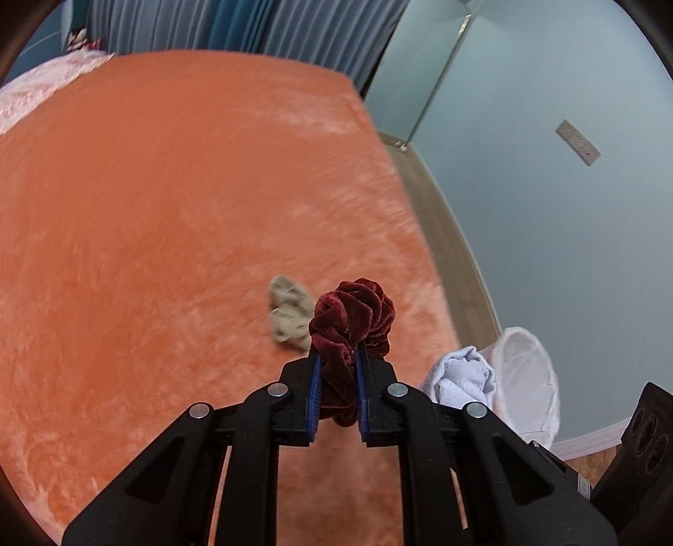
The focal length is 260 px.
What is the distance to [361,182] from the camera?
1.584 feet

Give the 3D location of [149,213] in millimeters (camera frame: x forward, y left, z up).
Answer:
(285, 261, 83)

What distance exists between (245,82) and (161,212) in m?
0.63

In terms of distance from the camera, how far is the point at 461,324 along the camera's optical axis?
107.3 cm

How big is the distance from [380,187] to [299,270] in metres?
0.28

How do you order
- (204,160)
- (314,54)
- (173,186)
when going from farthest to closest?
(314,54) → (204,160) → (173,186)

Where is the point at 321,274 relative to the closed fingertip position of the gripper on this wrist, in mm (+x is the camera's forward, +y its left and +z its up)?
(201, 20, 33)

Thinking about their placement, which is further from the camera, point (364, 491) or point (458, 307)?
point (458, 307)

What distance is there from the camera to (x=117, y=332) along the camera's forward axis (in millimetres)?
195

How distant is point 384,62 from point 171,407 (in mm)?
2073

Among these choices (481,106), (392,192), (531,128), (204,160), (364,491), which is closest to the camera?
(364,491)

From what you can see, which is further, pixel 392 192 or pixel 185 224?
pixel 392 192

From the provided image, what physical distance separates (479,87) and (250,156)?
159.9 centimetres

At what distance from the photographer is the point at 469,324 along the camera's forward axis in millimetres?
1092

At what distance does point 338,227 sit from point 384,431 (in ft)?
1.14

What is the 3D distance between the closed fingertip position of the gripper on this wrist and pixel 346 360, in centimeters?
3.3

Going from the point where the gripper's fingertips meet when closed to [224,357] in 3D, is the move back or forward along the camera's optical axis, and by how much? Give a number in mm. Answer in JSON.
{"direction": "forward", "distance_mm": 103}

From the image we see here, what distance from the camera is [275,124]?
0.51 metres

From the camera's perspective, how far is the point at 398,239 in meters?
0.42

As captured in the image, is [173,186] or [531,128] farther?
[531,128]

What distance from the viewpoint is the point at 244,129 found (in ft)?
1.52

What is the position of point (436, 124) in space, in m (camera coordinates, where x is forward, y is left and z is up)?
(1.566, -0.725, 1.082)

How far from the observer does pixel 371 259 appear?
376mm

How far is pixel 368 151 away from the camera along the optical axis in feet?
1.89

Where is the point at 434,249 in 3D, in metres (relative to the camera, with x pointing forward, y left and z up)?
(1.283, -0.505, 0.125)

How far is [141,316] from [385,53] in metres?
2.00

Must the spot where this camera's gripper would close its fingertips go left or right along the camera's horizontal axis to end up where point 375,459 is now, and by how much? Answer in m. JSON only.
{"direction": "right", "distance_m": 0.040}
